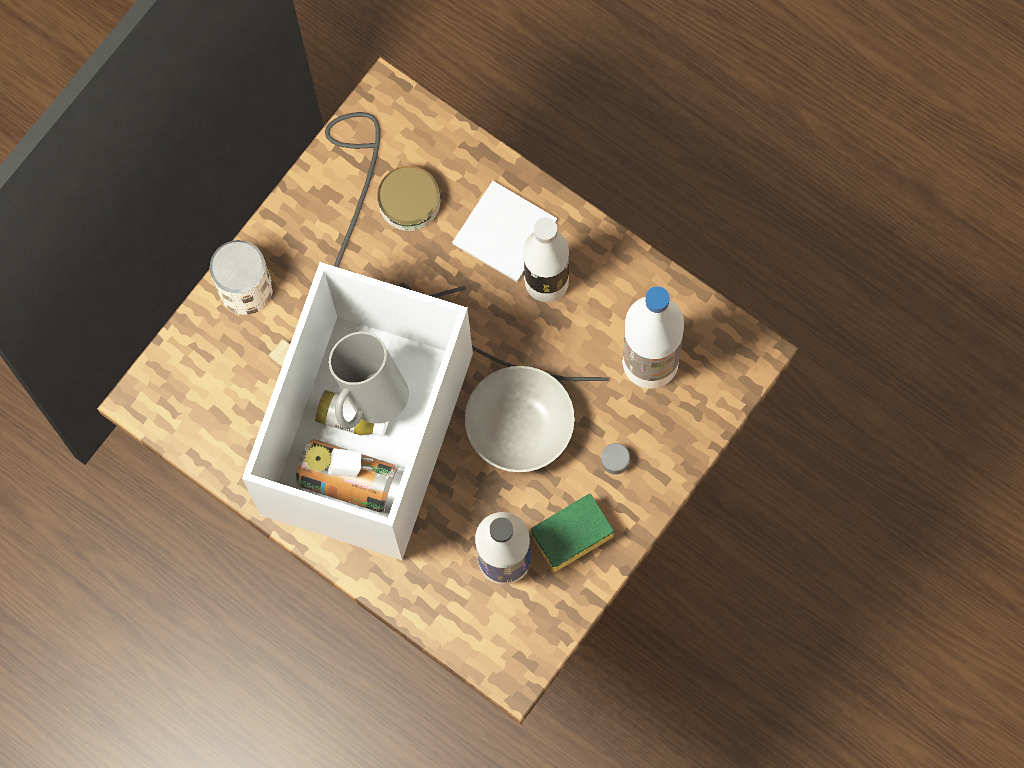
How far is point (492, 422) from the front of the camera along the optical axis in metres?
3.768

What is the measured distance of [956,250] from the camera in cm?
458.8

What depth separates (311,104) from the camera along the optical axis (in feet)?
14.360

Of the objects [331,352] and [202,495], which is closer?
[331,352]

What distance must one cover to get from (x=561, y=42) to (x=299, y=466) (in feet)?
4.140

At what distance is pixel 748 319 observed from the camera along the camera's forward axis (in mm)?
3803

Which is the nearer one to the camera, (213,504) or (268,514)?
(268,514)

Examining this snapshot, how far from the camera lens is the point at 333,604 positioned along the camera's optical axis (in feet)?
14.621

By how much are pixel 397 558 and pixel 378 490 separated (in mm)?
103

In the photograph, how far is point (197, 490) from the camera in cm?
450.9

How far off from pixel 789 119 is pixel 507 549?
4.426 ft

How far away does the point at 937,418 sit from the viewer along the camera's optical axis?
451.6cm

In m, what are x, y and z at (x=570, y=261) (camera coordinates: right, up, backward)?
(0.080, 0.168, -3.829)

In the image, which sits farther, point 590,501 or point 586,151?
point 586,151

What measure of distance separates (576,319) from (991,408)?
0.995 metres

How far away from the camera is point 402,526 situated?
3619mm

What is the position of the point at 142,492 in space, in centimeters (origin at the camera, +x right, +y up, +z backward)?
(-59.5, -17.5, -451.0)
